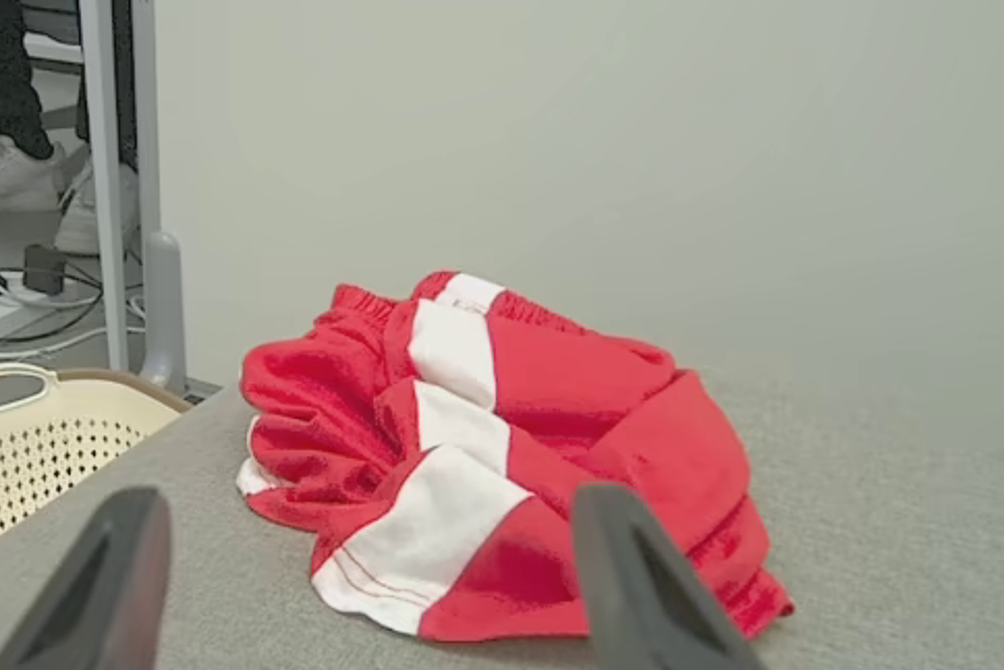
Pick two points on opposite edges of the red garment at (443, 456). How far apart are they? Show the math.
Real span ≈ 18.1 cm
Edge pixels: (247, 460), (743, 452)
Span in pixels = √((743 − 247)² + (460 − 452)²) = 496 px
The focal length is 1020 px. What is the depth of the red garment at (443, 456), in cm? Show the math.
Distance = focal length × real span ÷ span in pixels = 1020 × 18.1 ÷ 496 = 37.2 cm
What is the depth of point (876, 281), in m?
0.813
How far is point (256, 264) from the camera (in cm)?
106.4
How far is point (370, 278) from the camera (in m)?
1.011
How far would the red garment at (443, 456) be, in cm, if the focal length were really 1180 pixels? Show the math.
Distance = focal length × real span ÷ span in pixels = 1180 × 18.1 ÷ 496 = 43.1 cm
